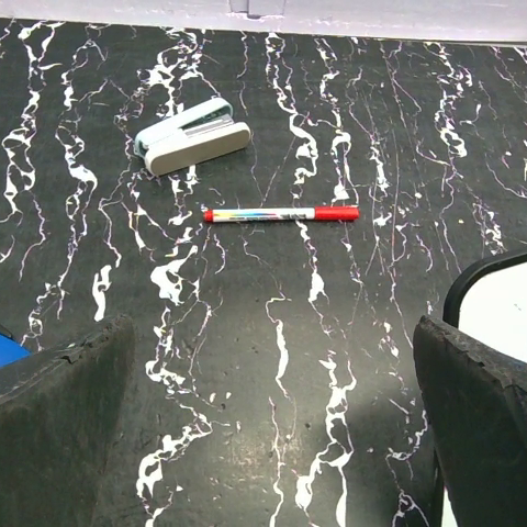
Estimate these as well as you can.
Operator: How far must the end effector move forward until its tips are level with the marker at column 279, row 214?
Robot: The marker at column 279, row 214: 23.3 centimeters.
